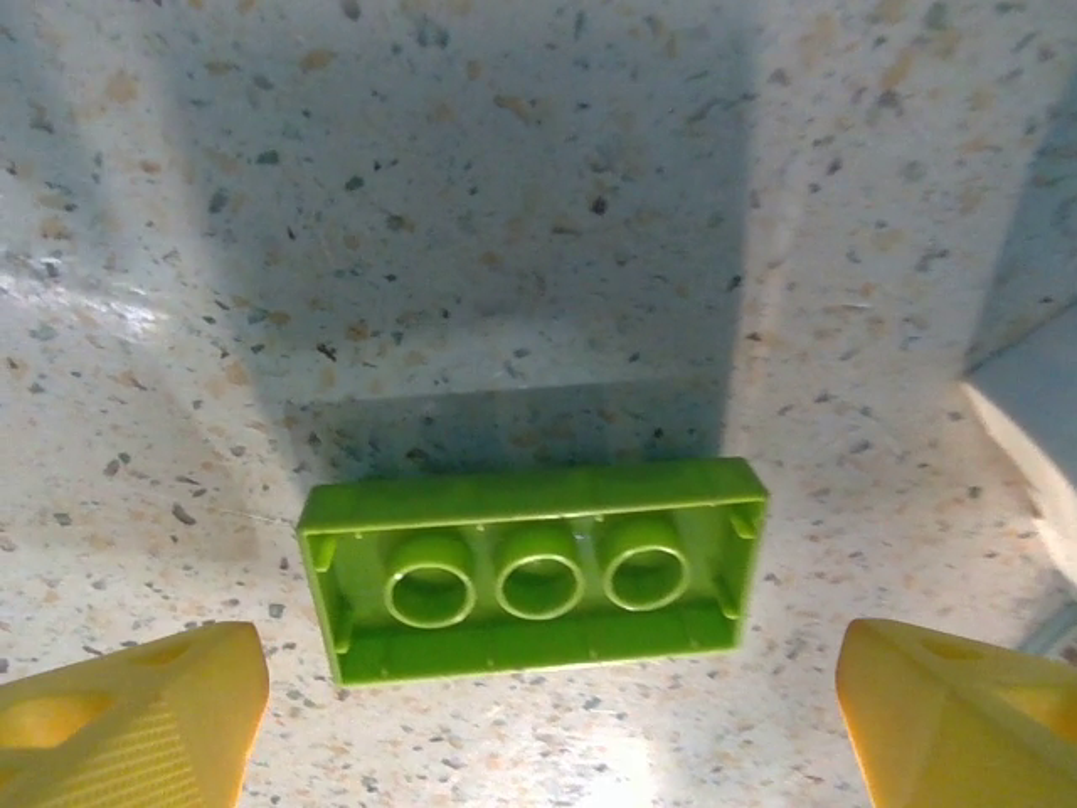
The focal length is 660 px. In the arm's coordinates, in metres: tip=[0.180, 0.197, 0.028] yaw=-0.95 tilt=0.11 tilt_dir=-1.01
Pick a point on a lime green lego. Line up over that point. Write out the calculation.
Lime green lego: at (535, 569)
Where the gripper would land: (546, 627)
Gap right in the picture ≈ -0.001 m
Gap up in the picture ≈ 0.008 m
Picture right, in the arm's axes = (cos(yaw), sin(yaw)) = (cos(-0.95), sin(-0.95)) = (0.582, -0.813)
Picture up, in the arm's axes = (-sin(yaw), cos(yaw)) = (0.813, 0.582)
Move = gap right * picture right + gap up * picture up = -0.001 * (0.582, -0.813) + 0.008 * (0.813, 0.582) = (0.006, 0.005) m
Target = tip + move = (0.180, 0.197) + (0.006, 0.005) = (0.186, 0.202) m
Distance to move = sqrt(0.006^2 + 0.005^2) = 0.008 m
Lined up already (within 0.02 m)? 0.008 < 0.02, so yes
